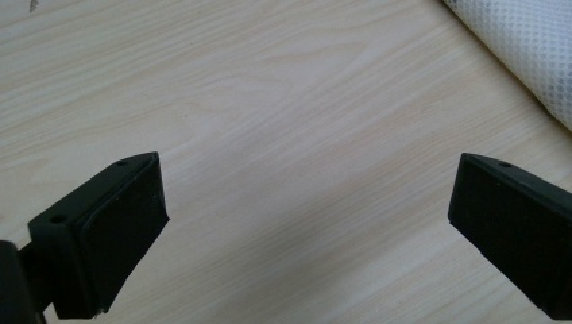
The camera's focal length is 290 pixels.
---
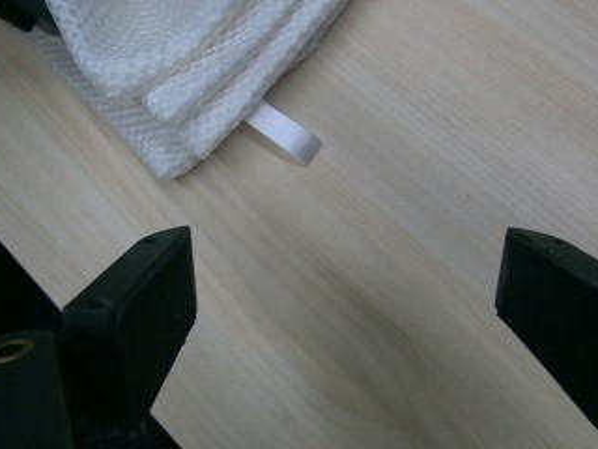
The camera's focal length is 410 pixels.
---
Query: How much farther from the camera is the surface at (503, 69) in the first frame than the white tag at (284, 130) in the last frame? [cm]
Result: 3.9 cm
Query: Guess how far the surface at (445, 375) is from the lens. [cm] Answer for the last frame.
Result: Approx. 13.4 cm
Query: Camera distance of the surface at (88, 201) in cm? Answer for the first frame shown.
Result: Approx. 6.3 cm
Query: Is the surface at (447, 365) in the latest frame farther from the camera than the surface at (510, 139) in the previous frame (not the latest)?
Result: No
